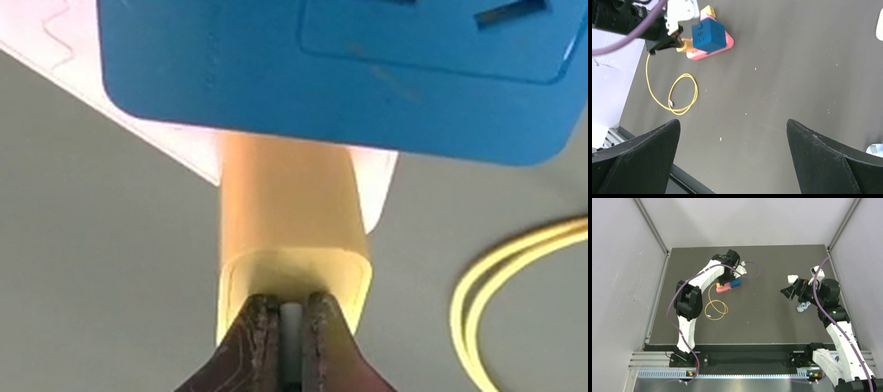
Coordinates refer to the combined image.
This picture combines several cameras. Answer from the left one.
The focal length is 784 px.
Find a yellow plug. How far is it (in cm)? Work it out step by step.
Location: (295, 224)
Edges: (220, 235), (367, 235)
Span in pixels = 367 - 220 = 147 px
True span ≈ 2.7 cm
Distance = focal length · true span / span in pixels = 784 · 2.7 / 147 = 14.4 cm
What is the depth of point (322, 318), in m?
0.128
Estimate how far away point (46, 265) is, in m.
0.297
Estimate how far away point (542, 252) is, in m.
0.222
